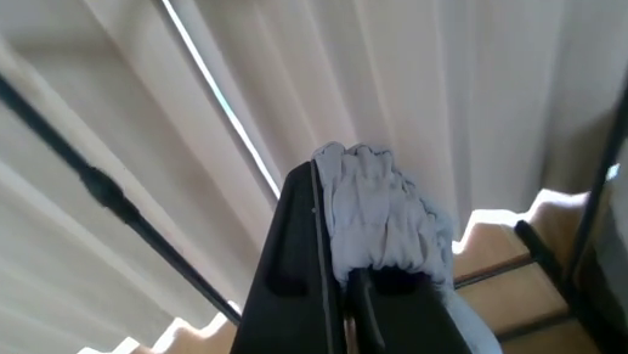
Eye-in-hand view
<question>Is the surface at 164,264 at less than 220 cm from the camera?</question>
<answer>Yes.</answer>
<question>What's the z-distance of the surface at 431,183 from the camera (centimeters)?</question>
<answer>97.5</answer>
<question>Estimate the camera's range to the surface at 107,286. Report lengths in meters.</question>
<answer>0.995</answer>
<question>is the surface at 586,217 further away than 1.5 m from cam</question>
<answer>No.</answer>
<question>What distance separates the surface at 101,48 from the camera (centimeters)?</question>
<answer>62.0</answer>
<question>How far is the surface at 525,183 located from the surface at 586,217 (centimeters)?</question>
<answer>26.2</answer>
